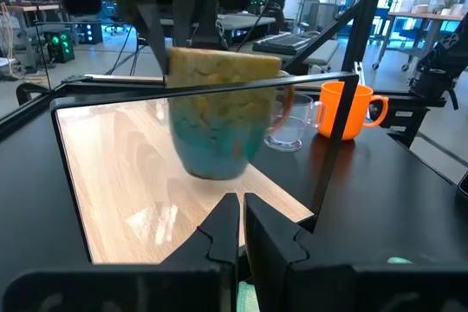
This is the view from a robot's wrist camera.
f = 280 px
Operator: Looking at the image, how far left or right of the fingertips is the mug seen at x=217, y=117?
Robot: left by 0.9cm
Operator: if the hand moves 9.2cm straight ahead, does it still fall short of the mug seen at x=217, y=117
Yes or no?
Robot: yes
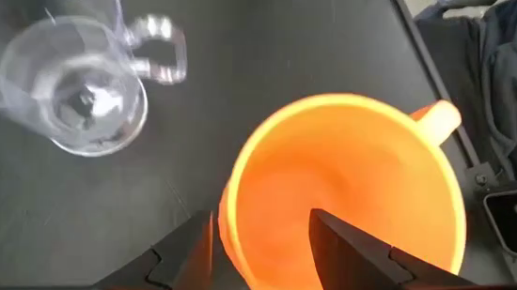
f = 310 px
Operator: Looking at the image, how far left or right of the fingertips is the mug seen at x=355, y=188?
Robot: right by 5.4cm
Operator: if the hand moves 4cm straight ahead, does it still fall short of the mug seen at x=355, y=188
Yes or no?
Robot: yes
